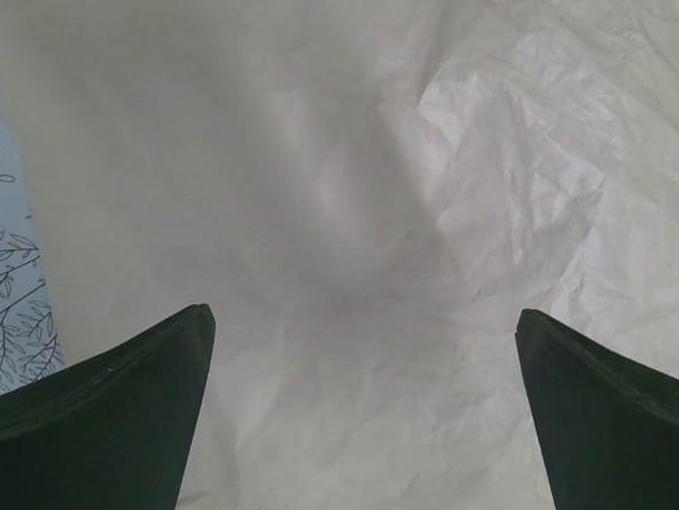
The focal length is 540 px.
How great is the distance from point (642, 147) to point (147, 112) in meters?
0.171

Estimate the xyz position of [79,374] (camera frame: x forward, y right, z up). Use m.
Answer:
(0.098, -0.046, -0.021)

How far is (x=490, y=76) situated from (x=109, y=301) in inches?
6.33

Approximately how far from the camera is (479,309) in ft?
0.633

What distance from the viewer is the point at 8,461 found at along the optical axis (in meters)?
0.069

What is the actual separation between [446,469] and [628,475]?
0.440 feet

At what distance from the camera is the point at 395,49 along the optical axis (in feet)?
0.591

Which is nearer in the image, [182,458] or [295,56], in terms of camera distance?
[182,458]

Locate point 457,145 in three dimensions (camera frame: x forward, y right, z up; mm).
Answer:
(180, 40, 37)

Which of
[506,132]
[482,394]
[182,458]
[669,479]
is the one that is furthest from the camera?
[482,394]

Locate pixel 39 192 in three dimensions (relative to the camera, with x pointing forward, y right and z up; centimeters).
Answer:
(19.6, -10.6, 2.2)

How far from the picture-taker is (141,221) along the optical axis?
0.199m

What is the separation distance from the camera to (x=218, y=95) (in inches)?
7.33

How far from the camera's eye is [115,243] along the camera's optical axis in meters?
0.202

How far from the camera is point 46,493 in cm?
7.7

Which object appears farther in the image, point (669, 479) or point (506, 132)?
point (506, 132)

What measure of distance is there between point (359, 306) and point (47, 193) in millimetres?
119

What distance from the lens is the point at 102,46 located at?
18.2 centimetres

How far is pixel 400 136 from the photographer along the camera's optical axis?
0.187 meters

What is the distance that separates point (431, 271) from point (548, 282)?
42mm

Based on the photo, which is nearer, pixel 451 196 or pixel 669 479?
pixel 669 479

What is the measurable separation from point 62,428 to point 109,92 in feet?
0.453

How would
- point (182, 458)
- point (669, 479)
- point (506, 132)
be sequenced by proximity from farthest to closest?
point (506, 132), point (182, 458), point (669, 479)
